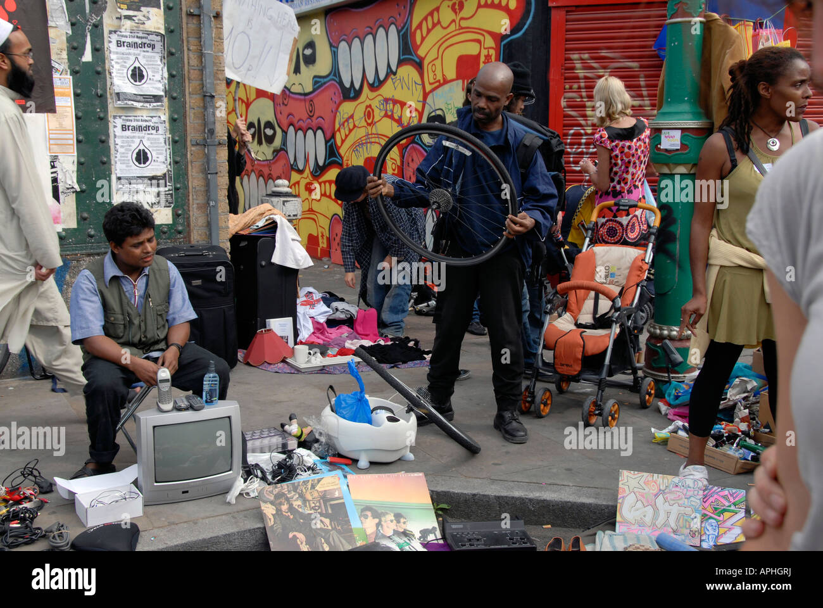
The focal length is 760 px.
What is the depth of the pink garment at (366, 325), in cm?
762.5
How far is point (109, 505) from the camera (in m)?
3.707
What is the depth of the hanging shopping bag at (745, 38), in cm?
554.3
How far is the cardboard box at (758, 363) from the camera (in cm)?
530.9
